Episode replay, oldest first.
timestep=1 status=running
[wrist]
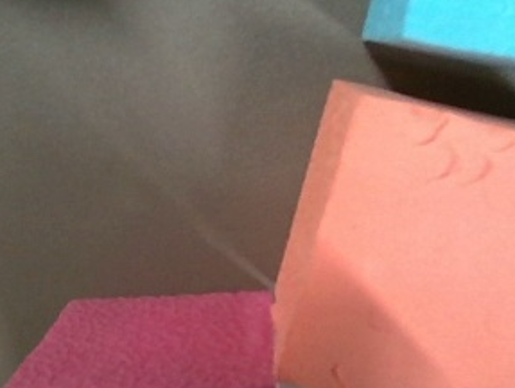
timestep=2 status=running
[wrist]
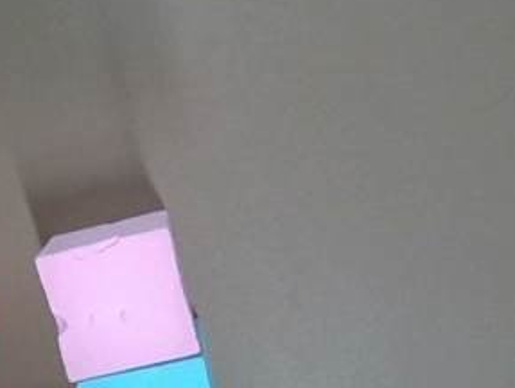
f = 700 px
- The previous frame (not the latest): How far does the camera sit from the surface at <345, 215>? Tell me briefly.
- From where the picture was taken, the surface at <345, 215> is about 13.4 cm away.
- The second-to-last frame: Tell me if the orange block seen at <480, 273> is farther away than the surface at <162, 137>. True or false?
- False
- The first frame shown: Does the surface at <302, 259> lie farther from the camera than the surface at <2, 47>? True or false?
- False
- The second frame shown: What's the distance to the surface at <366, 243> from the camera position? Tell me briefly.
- The surface at <366, 243> has a depth from the camera of 37.6 cm.
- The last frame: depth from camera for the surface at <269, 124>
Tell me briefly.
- The depth of the surface at <269, 124> is 36.2 cm.
